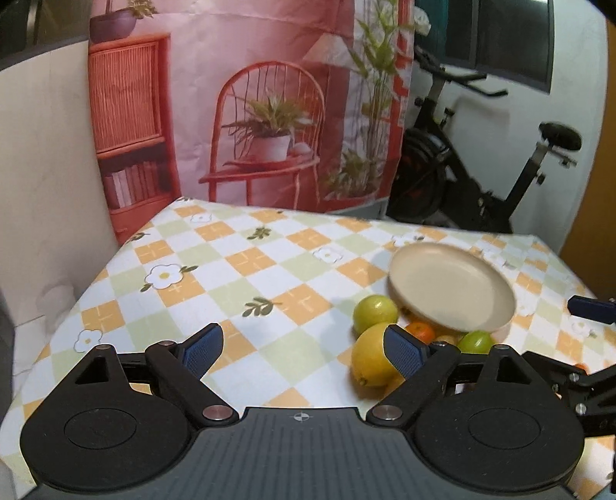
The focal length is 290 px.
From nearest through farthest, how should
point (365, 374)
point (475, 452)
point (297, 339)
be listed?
point (475, 452)
point (365, 374)
point (297, 339)

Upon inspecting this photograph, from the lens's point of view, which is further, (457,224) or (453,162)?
(457,224)

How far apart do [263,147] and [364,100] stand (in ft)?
1.571

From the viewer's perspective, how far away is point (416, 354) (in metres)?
0.107

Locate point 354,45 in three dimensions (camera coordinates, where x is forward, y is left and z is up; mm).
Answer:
(819, -189, 782)

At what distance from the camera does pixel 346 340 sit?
0.294 metres

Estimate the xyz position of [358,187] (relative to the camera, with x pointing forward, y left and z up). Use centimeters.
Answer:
(122.2, -24.7, 32.0)

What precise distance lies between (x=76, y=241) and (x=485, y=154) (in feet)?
6.229

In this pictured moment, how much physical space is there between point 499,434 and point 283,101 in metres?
0.930

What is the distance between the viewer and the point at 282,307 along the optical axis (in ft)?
1.080

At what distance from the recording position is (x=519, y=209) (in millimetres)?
1168

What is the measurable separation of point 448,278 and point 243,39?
0.774 m

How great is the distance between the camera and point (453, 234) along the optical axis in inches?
20.46

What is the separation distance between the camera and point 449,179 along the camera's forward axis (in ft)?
4.000

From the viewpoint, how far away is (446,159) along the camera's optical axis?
3.842ft

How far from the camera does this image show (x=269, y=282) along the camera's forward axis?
36.5 centimetres

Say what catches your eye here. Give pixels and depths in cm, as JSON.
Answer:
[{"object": "lime", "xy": [375, 314], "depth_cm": 27.8}, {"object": "table", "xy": [231, 269], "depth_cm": 38.3}, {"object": "lemon", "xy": [370, 356], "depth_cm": 22.7}, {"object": "pink printed backdrop", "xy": [270, 96], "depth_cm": 76.4}, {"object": "exercise bike", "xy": [467, 200], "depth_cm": 115.9}]

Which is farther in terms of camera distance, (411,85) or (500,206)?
(411,85)
